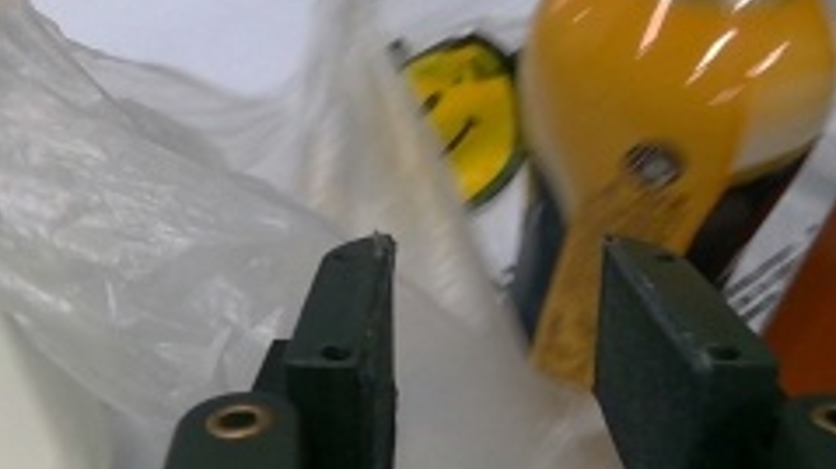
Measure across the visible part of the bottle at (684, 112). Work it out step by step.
Physical size ≈ 5.8 cm
Edges: (522, 112), (827, 112)
Apparent size = 827 - 522 = 305 px
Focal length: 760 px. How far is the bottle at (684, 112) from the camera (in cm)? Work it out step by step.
Depth = focal length · physical size / apparent size = 760 · 5.8 / 305 = 14.5 cm
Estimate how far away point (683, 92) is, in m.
0.134
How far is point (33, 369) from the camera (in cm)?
23.4
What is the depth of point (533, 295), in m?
0.193
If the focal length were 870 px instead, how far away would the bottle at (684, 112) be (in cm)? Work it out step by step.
Depth = focal length · physical size / apparent size = 870 · 5.8 / 305 = 16.5 cm
